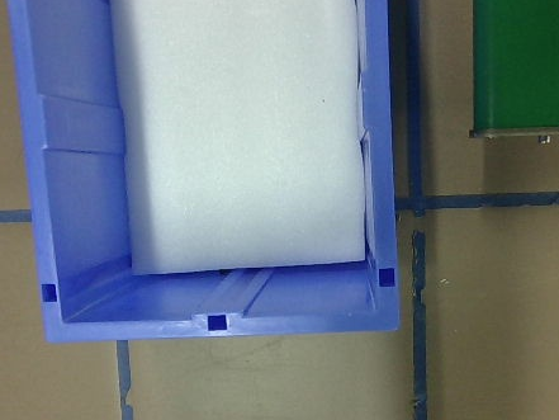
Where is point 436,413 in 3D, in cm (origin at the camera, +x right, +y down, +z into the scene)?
(12.4, 16.1, 45.2)

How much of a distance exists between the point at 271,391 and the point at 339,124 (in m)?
0.219

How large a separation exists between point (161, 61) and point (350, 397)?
0.292m

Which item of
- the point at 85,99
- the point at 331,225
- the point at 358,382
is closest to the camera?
the point at 85,99

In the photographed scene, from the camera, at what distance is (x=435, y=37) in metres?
0.430

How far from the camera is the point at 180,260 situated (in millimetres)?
430

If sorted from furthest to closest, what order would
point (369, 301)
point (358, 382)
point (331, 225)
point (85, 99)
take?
point (358, 382), point (331, 225), point (85, 99), point (369, 301)

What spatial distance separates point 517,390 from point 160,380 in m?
0.286

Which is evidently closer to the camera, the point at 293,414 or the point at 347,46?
the point at 347,46

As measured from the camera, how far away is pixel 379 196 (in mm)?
315

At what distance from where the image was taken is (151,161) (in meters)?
0.429

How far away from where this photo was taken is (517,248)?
434 millimetres

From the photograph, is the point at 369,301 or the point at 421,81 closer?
the point at 369,301

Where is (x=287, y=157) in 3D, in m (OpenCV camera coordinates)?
(0.006, -0.037, 0.418)

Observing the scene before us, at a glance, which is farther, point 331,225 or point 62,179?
point 331,225

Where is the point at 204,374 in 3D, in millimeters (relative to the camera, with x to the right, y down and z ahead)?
(-61, 134, 475)

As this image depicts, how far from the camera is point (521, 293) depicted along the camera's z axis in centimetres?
43.6

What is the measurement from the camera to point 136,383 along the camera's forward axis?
0.483 metres

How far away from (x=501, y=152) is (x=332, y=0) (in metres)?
0.164

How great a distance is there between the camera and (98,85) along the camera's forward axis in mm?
402

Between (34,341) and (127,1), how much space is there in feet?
0.921

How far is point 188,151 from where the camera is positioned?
42.6cm

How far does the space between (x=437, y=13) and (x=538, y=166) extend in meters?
0.134
